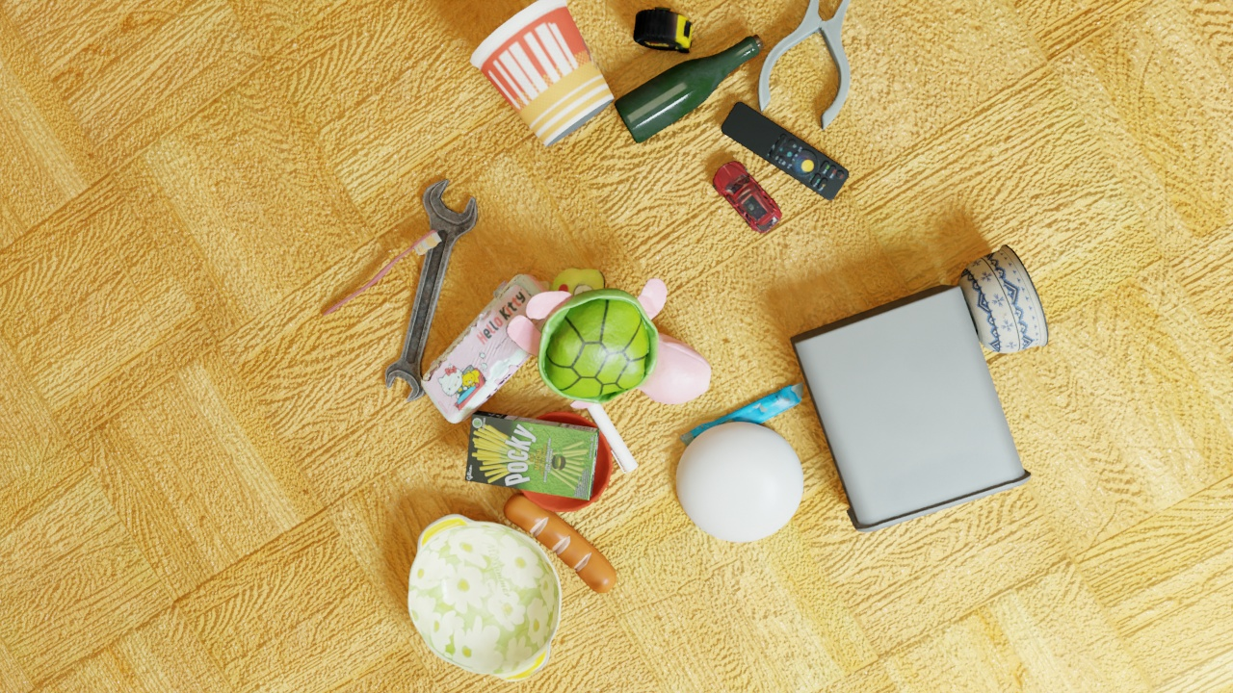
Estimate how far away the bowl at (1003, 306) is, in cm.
94.2
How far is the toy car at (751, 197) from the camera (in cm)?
100.1
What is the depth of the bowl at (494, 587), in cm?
107.7
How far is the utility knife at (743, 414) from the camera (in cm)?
103.8
